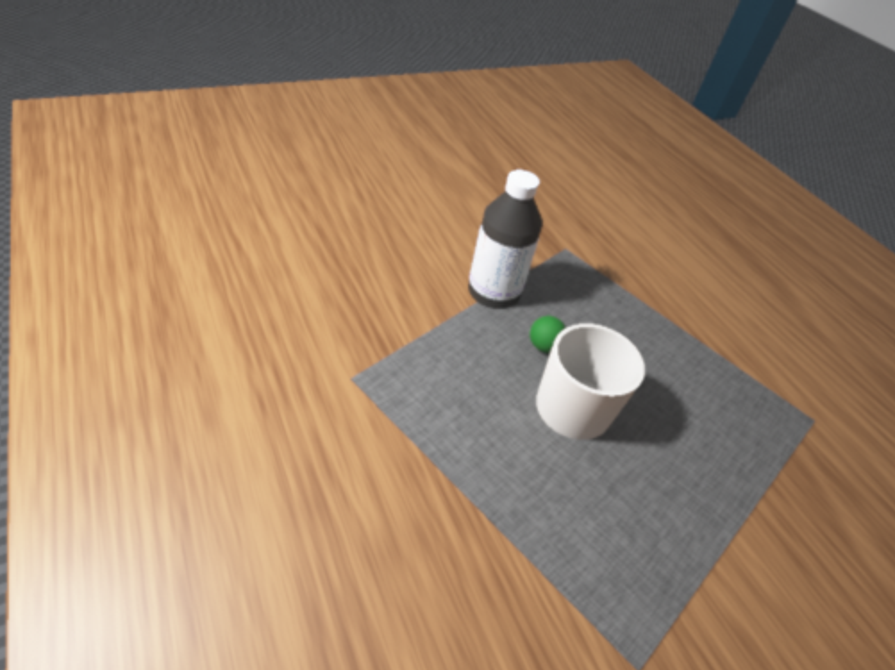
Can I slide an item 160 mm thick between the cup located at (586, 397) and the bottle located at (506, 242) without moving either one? Nope
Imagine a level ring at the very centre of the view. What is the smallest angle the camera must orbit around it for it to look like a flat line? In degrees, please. Approx. 47 deg
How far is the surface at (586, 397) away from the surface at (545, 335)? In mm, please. Approx. 111 mm
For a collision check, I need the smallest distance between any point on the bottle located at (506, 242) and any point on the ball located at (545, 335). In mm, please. Approx. 45 mm
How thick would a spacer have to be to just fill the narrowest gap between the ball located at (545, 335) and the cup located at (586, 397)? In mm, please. Approx. 22 mm
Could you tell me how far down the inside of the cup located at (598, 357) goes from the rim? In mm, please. Approx. 72 mm
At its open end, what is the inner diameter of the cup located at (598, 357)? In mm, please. Approx. 78 mm
